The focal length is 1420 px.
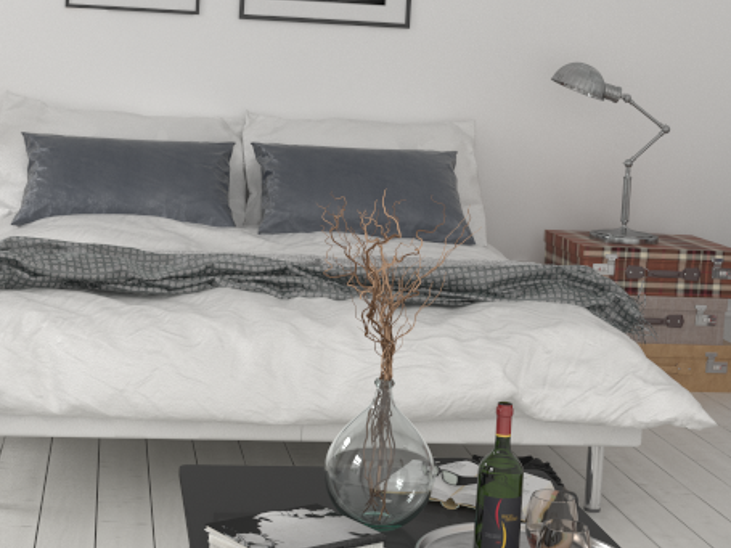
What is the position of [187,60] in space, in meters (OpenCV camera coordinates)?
(-0.74, -0.88, 5.81)

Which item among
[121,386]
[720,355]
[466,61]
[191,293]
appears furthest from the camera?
[466,61]

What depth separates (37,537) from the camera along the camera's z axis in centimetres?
353

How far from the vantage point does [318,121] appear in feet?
18.7

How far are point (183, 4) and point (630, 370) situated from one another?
2762mm

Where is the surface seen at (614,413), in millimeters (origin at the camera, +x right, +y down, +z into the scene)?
(643, 358, 3767)

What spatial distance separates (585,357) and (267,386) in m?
0.87

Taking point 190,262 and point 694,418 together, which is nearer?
point 694,418

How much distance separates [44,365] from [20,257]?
1.47ft

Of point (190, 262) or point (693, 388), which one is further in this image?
point (693, 388)

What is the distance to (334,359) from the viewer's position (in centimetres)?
373

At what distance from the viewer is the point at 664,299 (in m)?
5.57

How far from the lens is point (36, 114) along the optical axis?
18.2ft

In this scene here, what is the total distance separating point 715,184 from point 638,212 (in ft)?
1.22

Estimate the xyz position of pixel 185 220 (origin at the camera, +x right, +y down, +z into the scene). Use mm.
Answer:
(-662, -195, 5225)

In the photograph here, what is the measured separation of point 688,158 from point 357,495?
3.94m

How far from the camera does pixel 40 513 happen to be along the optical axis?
12.2 feet

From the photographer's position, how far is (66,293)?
3.92 meters

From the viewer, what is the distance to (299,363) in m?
3.70

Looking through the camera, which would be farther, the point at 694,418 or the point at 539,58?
the point at 539,58

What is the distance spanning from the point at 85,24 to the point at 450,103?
5.13ft

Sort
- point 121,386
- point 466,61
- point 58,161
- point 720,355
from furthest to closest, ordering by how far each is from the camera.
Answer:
point 466,61 > point 720,355 > point 58,161 > point 121,386

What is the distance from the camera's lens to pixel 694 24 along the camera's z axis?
616 centimetres
